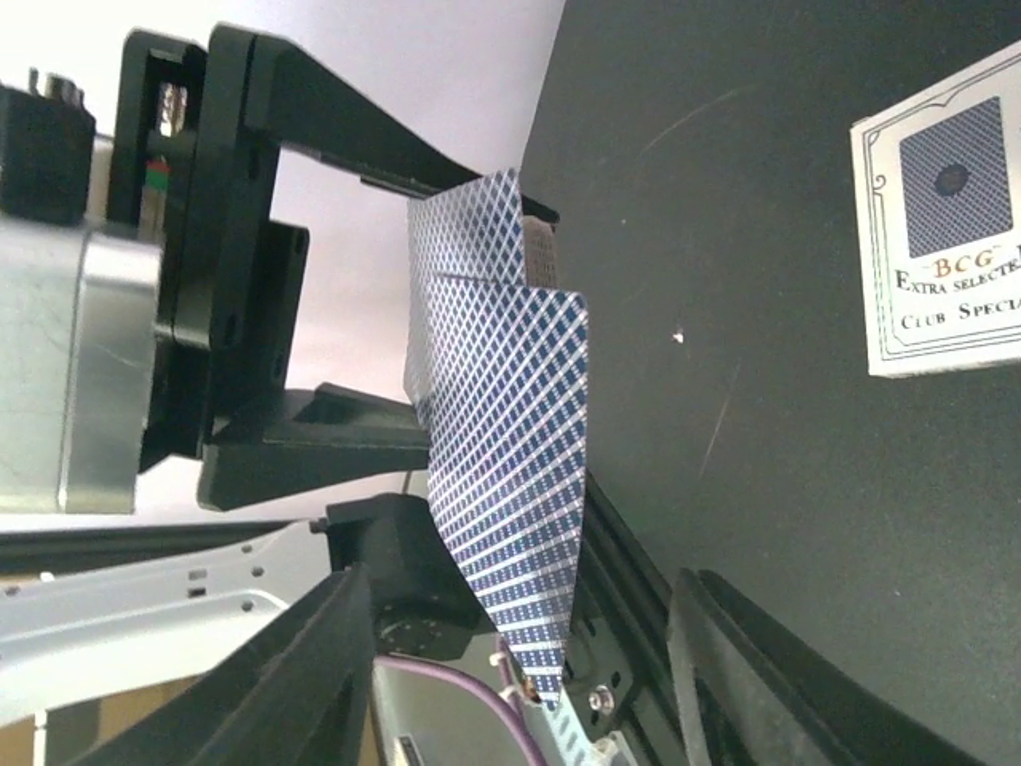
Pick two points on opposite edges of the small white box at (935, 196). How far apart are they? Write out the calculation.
Physical size ≈ 8.9 cm
Opposite edges: (935, 86), (935, 371)
Size in pixels = 371 - 86 = 285 px
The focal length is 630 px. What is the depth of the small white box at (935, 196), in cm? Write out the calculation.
Depth = focal length × physical size / size in pixels = 630 × 8.9 / 285 = 19.7 cm
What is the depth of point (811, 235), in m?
0.253
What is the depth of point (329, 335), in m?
0.629
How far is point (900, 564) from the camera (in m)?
0.214
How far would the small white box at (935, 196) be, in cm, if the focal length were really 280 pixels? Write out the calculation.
Depth = focal length × physical size / size in pixels = 280 × 8.9 / 285 = 8.7 cm
